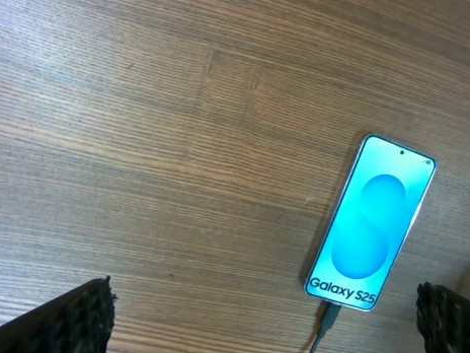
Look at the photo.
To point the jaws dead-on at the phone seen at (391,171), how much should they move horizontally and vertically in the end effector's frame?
Right by 10.0 centimetres; down by 3.9 centimetres.

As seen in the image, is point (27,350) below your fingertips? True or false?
True.

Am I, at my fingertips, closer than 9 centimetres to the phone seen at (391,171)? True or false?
False.

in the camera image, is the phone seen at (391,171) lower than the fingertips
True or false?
False.

